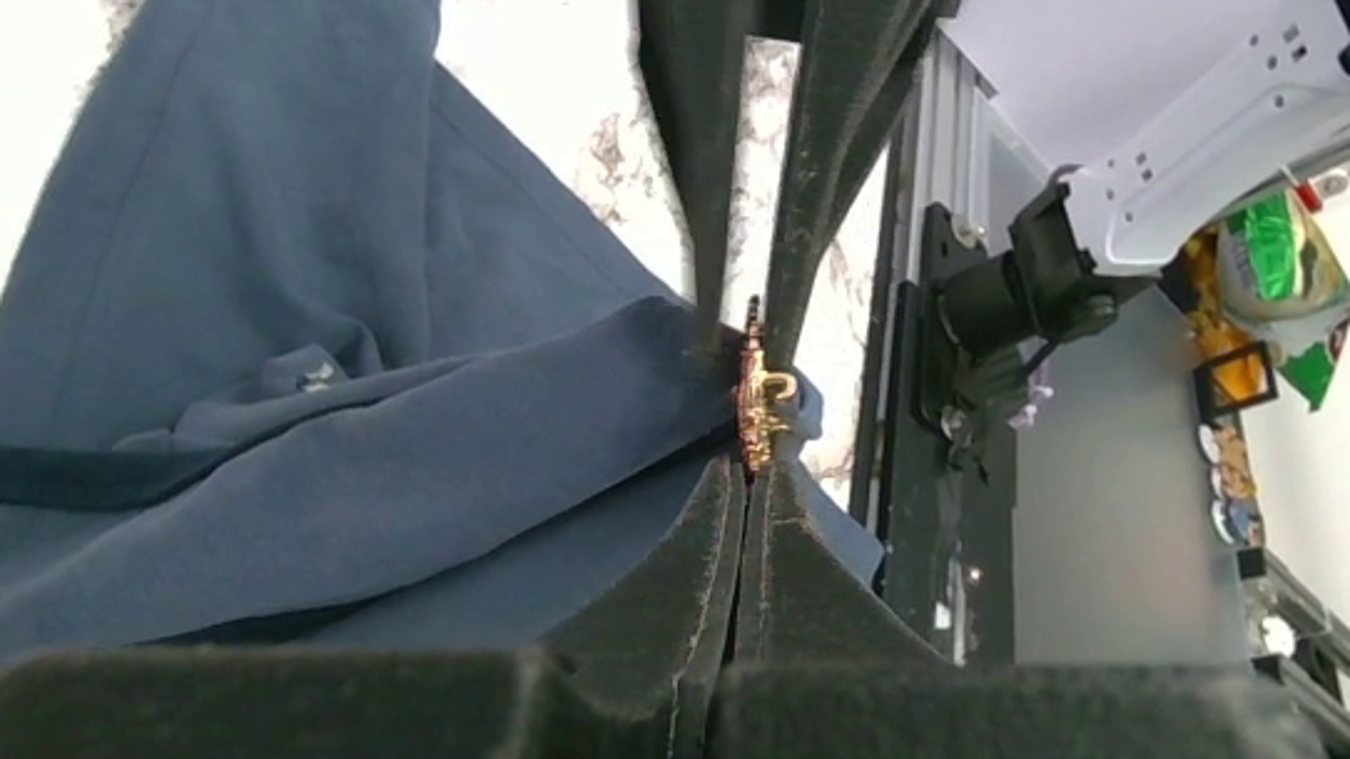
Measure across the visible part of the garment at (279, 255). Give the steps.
Actual size ≈ 24.3 cm
Edges: (16, 255), (631, 255)
Apparent size = 631 − 16 = 615 px
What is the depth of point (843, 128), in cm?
14.7
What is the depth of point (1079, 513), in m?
0.742
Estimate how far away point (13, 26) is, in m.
0.315
